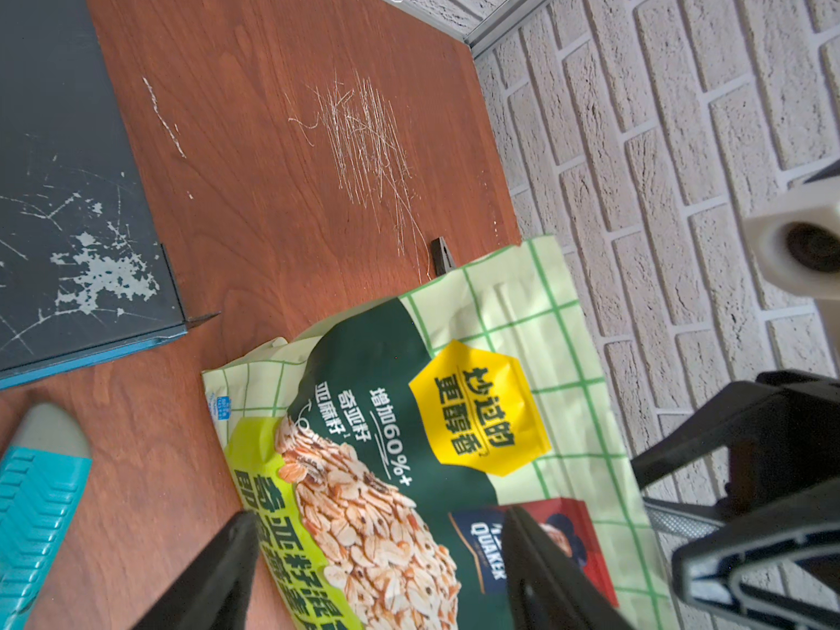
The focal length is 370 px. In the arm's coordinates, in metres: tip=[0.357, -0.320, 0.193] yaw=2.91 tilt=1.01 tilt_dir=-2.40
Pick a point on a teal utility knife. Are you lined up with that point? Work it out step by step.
Teal utility knife: pixel (35, 489)
Going straight down, the gripper lands at: (187, 473)
Gap right in the image: about -0.068 m
Gap up in the image: about -0.002 m
Image right, in the arm's axes = (cos(yaw), sin(yaw)) = (cos(2.91), sin(2.91)) = (-0.973, 0.230)
Image up, in the arm's axes = (-sin(yaw), cos(yaw)) = (-0.230, -0.973)
Move = gap right * image right + gap up * image up = -0.068 * (-0.973, 0.230) + (-0.002) * (-0.230, -0.973) = (0.067, -0.014) m
Goal = tip + move = (0.357, -0.320) + (0.067, -0.014) = (0.424, -0.334) m
Length of the move = sqrt(0.067^2 + (-0.014)^2) = 0.068 m
Lined up (within 0.02 m)? 0.068 >= 0.02, so no
